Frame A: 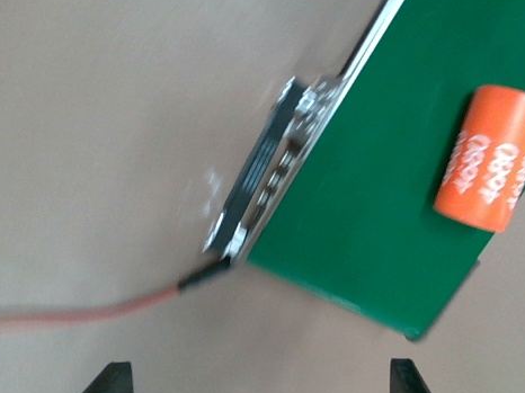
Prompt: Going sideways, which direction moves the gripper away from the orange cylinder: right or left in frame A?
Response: left

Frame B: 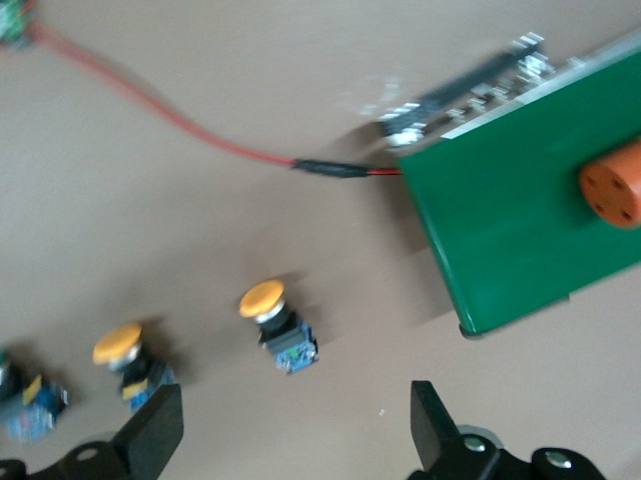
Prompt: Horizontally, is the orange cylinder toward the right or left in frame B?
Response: right

